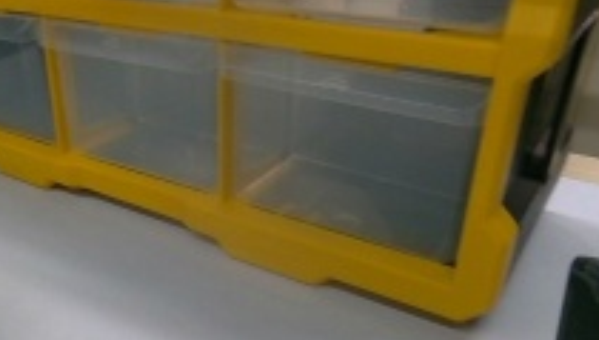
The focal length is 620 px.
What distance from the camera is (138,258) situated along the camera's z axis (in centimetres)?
30.8

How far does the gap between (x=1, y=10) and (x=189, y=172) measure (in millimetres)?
150

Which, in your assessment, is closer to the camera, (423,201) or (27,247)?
(423,201)

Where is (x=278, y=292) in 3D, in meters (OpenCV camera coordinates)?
(-0.010, 0.058, 0.290)

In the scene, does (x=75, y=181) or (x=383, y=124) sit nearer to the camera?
(x=383, y=124)

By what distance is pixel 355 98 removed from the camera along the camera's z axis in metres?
0.256

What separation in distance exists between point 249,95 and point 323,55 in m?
0.049

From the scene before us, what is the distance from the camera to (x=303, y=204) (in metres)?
0.305

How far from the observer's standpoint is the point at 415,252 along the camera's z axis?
0.925 feet

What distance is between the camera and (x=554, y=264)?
32.8 centimetres

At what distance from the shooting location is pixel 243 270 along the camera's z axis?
30.5cm

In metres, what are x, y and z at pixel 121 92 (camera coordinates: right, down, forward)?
(-0.099, -0.043, 0.339)

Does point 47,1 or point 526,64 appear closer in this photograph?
point 526,64

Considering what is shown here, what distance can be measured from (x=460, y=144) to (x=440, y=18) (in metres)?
0.049

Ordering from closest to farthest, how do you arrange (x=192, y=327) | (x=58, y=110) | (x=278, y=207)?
(x=192, y=327) < (x=278, y=207) < (x=58, y=110)

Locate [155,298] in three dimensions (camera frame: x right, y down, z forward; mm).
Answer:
(-67, 59, 278)

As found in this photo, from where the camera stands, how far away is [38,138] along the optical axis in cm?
38.4

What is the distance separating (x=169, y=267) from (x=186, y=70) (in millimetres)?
96

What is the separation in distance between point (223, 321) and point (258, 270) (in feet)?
0.145

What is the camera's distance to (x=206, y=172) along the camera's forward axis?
0.325 meters

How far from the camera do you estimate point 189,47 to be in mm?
290

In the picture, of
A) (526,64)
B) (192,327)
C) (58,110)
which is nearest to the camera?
(526,64)

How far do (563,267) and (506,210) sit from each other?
0.091 metres
